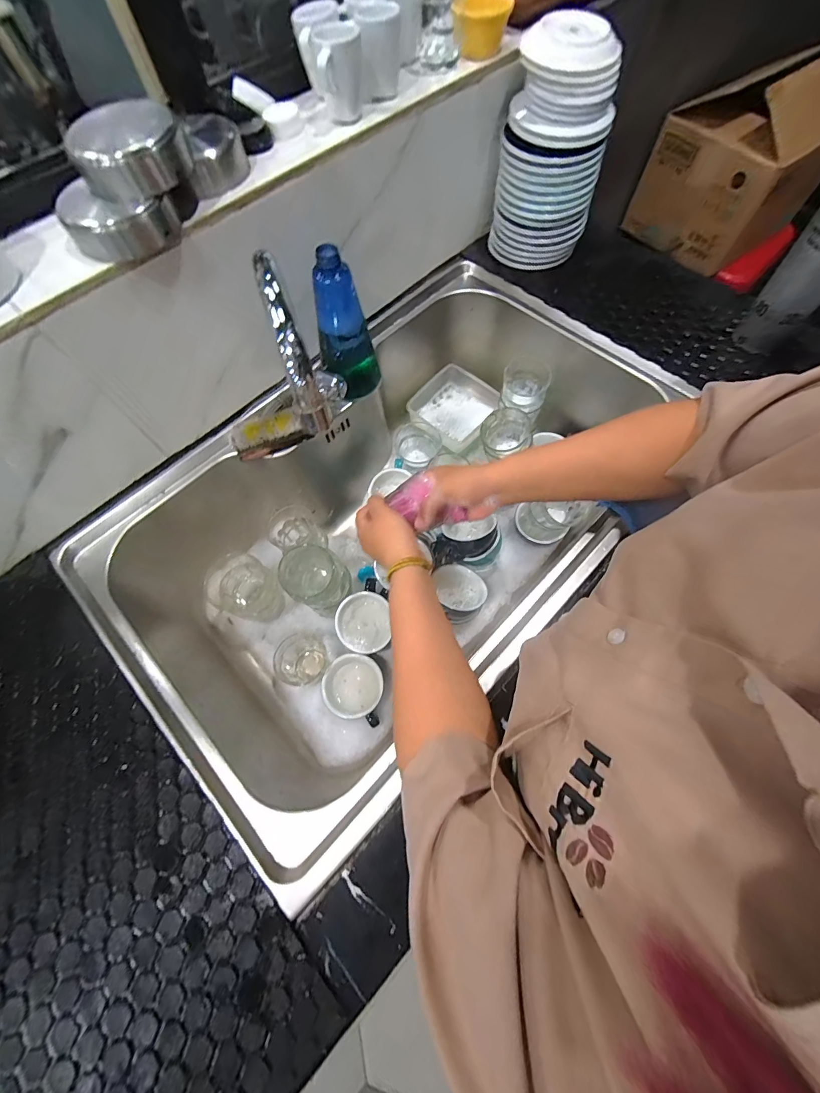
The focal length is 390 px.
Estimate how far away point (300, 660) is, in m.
0.55
